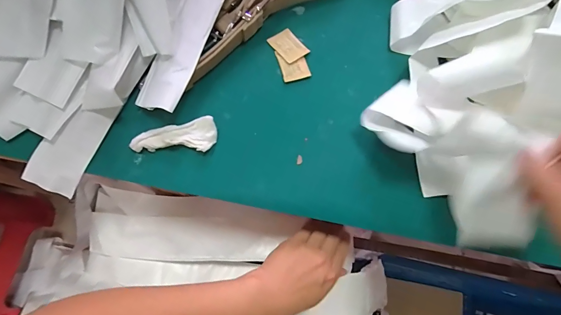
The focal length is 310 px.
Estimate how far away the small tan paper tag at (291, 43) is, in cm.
40.5
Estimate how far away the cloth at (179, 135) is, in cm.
36.2
